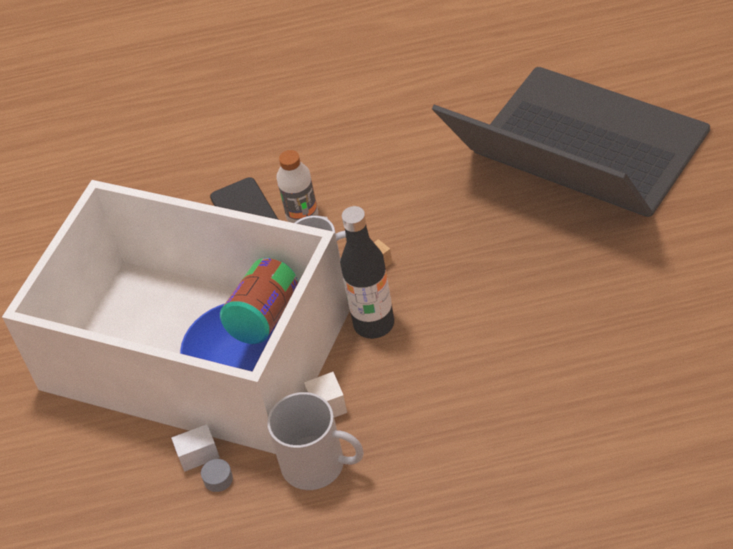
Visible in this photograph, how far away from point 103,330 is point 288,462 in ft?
1.363

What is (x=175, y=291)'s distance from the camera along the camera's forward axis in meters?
2.216

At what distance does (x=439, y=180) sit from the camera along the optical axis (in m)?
2.299

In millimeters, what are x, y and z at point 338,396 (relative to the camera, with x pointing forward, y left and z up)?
(2010, 38, -164)

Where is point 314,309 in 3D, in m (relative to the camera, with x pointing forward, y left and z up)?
(2.020, 0.070, -0.048)

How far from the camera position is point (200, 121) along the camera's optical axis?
96.43 inches

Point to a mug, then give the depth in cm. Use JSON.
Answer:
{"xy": [305, 427], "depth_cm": 200.3}

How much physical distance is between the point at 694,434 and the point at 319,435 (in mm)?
497

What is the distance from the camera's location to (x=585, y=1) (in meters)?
2.524

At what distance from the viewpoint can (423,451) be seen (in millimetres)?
1987

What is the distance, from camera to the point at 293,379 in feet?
6.566

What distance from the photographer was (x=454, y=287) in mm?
2161

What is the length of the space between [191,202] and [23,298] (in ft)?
0.877

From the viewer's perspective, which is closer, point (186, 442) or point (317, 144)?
point (186, 442)

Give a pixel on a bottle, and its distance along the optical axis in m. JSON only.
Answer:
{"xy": [295, 187], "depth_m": 2.208}

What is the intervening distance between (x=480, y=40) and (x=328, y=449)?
0.873 meters

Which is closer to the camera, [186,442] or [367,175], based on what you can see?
[186,442]

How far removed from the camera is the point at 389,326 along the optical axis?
2114 mm

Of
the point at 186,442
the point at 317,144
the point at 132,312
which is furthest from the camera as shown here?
the point at 317,144
